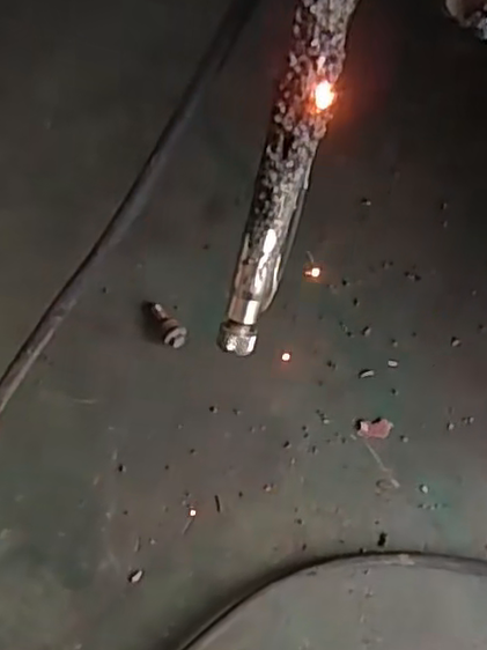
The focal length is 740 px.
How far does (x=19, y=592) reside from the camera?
0.538 metres

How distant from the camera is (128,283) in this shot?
0.584 metres

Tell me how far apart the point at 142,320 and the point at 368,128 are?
22.5cm

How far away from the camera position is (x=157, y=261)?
58.2 cm

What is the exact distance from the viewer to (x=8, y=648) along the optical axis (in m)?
0.527

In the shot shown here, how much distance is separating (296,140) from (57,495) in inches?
13.67

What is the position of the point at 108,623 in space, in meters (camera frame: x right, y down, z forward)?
(-0.102, 0.225, 0.528)

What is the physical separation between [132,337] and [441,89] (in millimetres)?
300

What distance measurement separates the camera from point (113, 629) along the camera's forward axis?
527mm

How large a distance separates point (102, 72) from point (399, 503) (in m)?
0.405

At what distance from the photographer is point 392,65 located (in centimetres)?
59.2

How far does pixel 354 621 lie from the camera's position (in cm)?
51.6

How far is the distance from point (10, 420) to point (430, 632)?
0.356 meters

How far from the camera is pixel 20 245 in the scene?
23.91 inches

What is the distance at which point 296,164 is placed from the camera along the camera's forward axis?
0.330m

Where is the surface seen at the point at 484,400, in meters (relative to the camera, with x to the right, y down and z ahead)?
(0.181, 0.059, 0.546)

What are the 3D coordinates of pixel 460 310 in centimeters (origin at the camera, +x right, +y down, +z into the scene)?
(16.5, -0.8, 56.4)

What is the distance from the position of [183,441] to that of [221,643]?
6.08 inches
